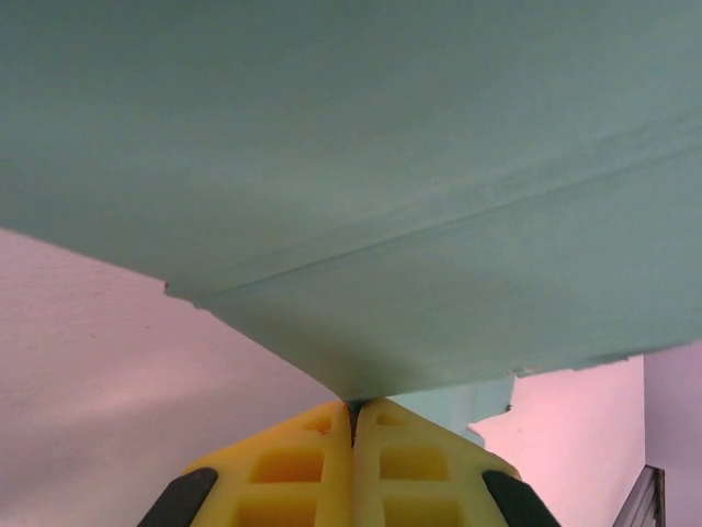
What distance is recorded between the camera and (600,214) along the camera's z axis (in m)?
0.06

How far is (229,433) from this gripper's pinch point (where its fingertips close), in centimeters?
4.9

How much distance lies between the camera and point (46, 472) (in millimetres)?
91

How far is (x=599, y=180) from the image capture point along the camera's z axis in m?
0.06

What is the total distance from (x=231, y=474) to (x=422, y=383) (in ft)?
0.14

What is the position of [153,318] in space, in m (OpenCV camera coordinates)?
(-0.049, 0.014, 0.108)

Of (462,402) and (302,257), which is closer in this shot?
(302,257)

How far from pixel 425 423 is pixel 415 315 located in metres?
0.02

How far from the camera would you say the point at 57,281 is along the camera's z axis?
0.09 m

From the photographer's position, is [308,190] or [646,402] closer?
[308,190]

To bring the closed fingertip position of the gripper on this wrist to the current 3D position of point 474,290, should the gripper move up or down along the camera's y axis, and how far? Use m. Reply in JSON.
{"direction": "up", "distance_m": 0.030}

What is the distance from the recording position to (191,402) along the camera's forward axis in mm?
115

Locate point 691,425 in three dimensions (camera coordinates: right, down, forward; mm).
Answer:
(482, 226, 596)

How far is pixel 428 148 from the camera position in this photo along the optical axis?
0.198 feet

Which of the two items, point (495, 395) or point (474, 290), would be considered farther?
point (495, 395)

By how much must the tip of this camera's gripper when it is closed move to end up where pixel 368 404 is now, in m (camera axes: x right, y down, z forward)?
(0.002, -0.006, -0.006)

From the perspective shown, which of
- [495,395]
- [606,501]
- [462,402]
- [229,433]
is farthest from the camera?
[606,501]

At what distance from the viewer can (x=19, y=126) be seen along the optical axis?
78 mm

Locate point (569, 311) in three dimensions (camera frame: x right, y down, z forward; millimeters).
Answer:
(39, 8, 75)

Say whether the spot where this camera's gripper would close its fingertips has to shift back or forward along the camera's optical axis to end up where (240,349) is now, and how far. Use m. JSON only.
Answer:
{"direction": "forward", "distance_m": 0.033}

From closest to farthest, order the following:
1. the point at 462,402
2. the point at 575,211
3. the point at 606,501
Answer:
1. the point at 575,211
2. the point at 462,402
3. the point at 606,501

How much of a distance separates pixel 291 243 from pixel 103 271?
0.178 feet

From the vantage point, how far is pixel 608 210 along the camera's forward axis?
0.06m

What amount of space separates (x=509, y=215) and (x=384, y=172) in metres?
0.02

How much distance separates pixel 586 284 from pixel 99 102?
3.48 inches

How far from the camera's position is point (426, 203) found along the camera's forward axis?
64 mm

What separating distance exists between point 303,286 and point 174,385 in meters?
0.06
